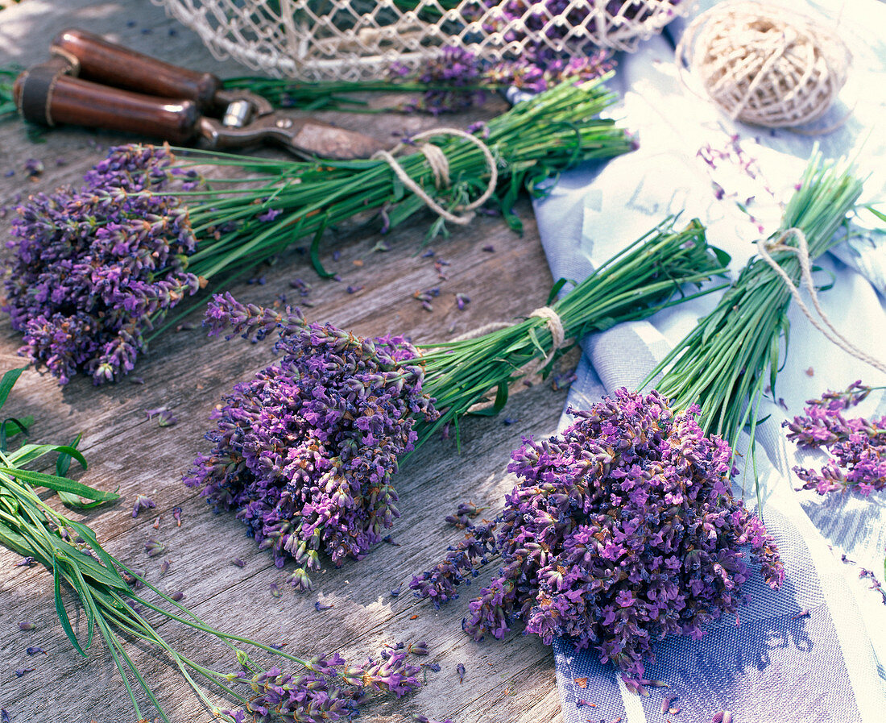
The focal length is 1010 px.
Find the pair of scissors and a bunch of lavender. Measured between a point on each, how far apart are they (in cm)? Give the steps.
Pair of scissors: pixel (164, 103), depth ≈ 60.0 cm
Bunch of lavender: pixel (379, 395), depth ≈ 43.4 cm
Difference in the image plane ≈ 21.7 cm
Depth difference = 60.0 − 43.4 = 16.6 cm
Distance = √(difference in the image plane² + depth difference²) = √(21.7² + 16.6²) = 27.3 cm
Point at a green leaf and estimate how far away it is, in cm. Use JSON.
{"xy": [62, 608], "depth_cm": 40.6}
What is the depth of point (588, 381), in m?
0.513
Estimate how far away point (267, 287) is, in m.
0.556
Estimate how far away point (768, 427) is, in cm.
48.8
